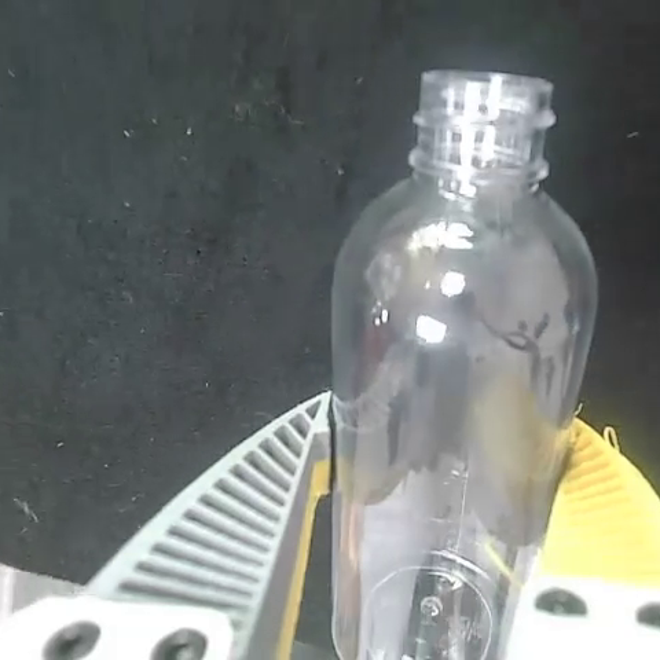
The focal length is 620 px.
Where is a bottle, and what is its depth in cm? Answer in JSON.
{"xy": [464, 289], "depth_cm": 9.0}
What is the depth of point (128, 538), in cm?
23.8
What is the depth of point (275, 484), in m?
0.101
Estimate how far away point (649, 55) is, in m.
0.167
